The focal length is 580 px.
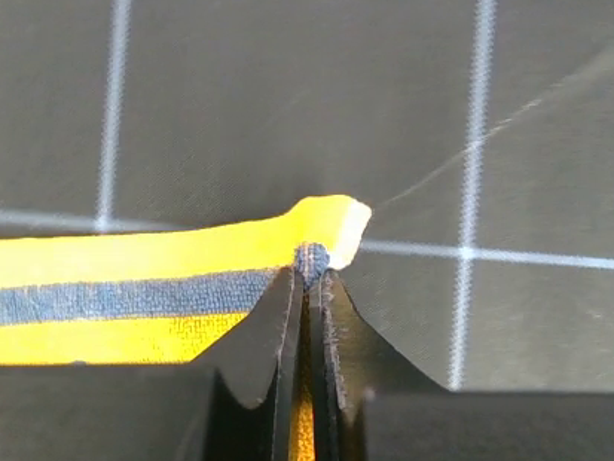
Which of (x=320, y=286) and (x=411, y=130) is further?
(x=411, y=130)

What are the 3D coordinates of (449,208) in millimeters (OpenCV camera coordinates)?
(43, -6, 173)

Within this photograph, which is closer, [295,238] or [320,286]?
[320,286]

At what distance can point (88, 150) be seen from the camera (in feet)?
0.57

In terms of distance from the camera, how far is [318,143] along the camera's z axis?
0.17 metres

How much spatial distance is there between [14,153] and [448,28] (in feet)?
0.44

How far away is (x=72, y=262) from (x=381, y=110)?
102mm

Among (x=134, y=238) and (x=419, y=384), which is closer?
(x=419, y=384)

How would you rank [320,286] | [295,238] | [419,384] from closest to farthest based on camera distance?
[419,384] → [320,286] → [295,238]

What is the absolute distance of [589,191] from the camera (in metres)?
0.17

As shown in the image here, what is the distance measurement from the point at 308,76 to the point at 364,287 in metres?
0.07

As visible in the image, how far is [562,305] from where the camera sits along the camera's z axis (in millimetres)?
174

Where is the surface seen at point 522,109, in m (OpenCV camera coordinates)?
(0.065, -0.036, 0.173)

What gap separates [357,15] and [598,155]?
0.275 ft

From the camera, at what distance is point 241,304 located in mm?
168

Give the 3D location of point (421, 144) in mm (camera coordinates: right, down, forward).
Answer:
(34, -26, 173)

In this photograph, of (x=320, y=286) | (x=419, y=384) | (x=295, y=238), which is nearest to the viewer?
(x=419, y=384)

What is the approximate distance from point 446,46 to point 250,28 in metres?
0.06

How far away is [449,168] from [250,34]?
2.82 inches

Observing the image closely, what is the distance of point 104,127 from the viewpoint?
174 millimetres

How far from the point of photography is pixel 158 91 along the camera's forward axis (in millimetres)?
173

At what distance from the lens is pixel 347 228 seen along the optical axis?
15.6cm

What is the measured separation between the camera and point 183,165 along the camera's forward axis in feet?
0.57
